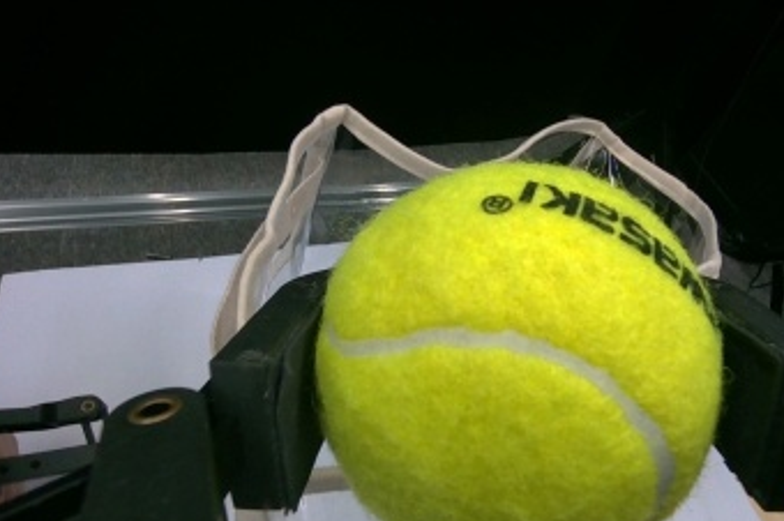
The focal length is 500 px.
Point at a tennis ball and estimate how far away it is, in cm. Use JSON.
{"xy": [519, 367], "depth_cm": 6.0}
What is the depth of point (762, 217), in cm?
145.9
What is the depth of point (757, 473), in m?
0.074
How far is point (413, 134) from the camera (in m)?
1.382
